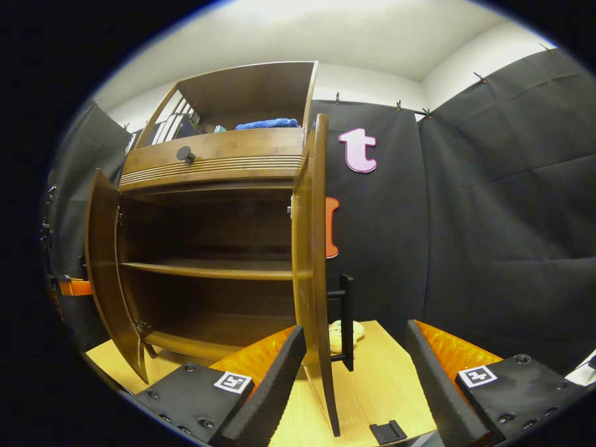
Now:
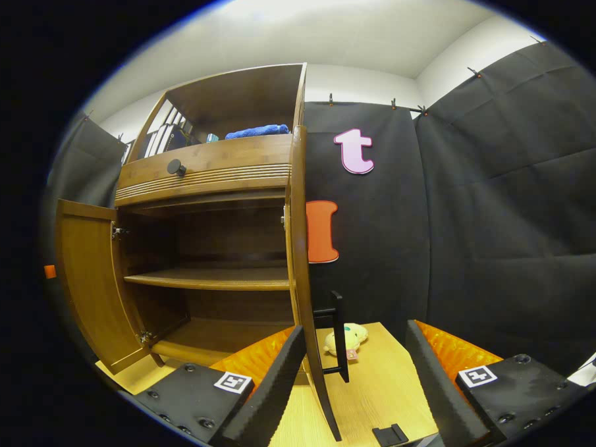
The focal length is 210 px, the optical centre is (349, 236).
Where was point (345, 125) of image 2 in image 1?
[350, 124]
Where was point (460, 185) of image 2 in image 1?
[460, 187]
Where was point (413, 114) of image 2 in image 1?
[417, 117]
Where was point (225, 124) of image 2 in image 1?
[232, 117]
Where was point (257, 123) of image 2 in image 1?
[266, 116]
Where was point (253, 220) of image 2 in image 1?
[255, 214]
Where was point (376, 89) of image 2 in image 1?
[382, 90]
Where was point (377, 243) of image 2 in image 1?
[376, 241]
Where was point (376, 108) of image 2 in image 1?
[381, 109]
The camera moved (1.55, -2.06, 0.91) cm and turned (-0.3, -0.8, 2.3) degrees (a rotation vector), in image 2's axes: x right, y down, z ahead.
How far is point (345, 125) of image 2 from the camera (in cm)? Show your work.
Same point in image 1: (350, 124)
Lens distortion: too large to triangulate
Depth by eye: about 102.8 cm
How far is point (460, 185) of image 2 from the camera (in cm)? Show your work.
Same point in image 1: (460, 187)
Lens distortion: too large to triangulate
Depth by eye: about 84.8 cm
